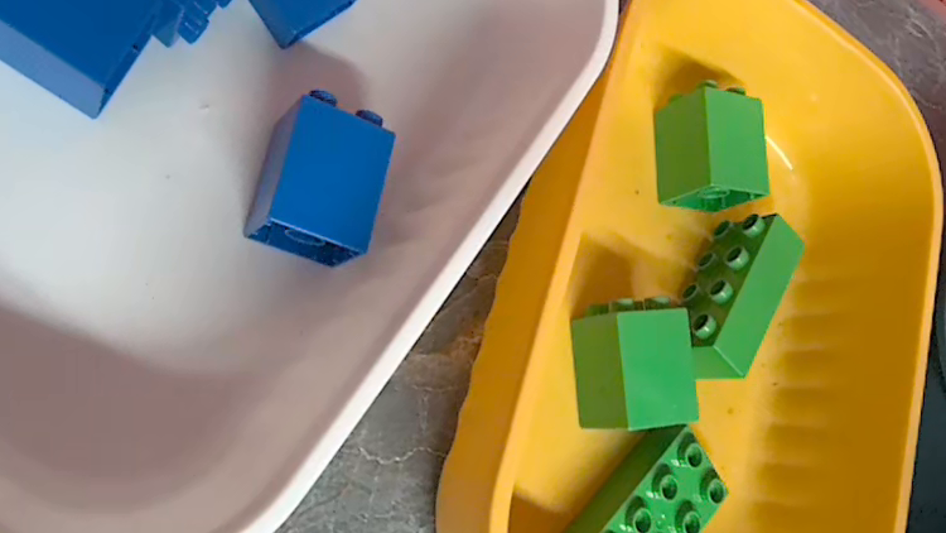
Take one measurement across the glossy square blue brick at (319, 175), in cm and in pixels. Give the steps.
Physical size: about 3.6 cm
Edges: (264, 158), (381, 195)
Size in the image = sqrt((381 - 264)^2 + (195 - 158)^2) = 123 px
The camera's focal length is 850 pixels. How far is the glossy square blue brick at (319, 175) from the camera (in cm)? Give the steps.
Depth = focal length * physical size / size in the image = 850 * 3.6 / 123 = 24.9 cm
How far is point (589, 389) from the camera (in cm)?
31.7
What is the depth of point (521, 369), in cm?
25.0
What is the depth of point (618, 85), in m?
0.276
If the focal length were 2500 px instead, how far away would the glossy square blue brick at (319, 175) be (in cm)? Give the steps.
Depth = focal length * physical size / size in the image = 2500 * 3.6 / 123 = 73.2 cm
